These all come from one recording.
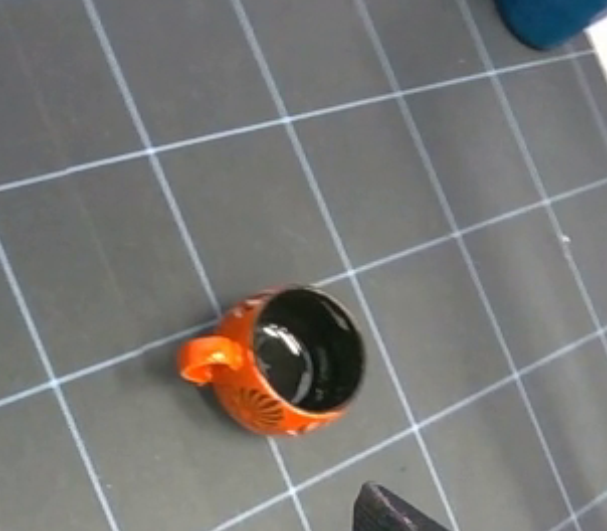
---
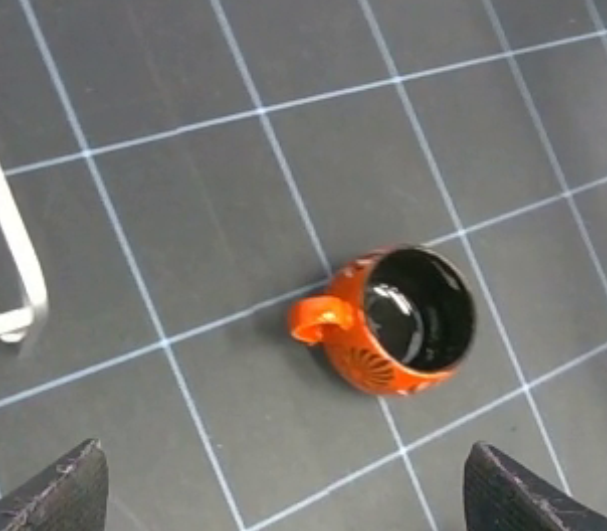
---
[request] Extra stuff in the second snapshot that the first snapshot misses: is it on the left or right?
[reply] left
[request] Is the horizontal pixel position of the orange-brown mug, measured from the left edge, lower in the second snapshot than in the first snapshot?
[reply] no
